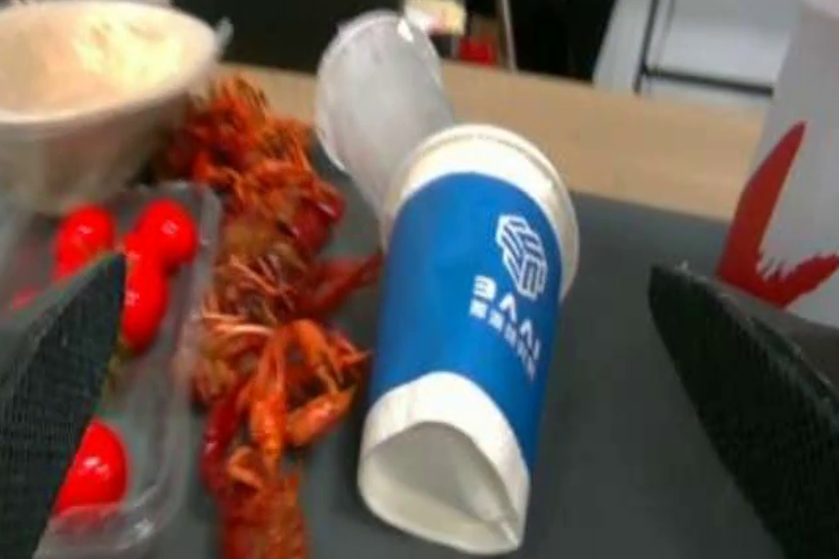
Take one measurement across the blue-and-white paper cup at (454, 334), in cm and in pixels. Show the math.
Actual size ≈ 6.7 cm
Edge pixels: (380, 320), (550, 353)
Size in pixels = √((550 - 380)² + (353 - 320)²) = 173 px
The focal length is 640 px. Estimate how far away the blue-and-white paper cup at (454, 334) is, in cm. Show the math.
Distance = focal length · actual size / size in pixels = 640 · 6.7 / 173 = 24.8 cm
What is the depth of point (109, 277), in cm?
11.2
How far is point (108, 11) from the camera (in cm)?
48.5
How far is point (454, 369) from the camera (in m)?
0.21
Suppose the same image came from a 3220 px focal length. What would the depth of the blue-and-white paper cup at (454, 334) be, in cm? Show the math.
Distance = focal length · actual size / size in pixels = 3220 · 6.7 / 173 = 124.7 cm
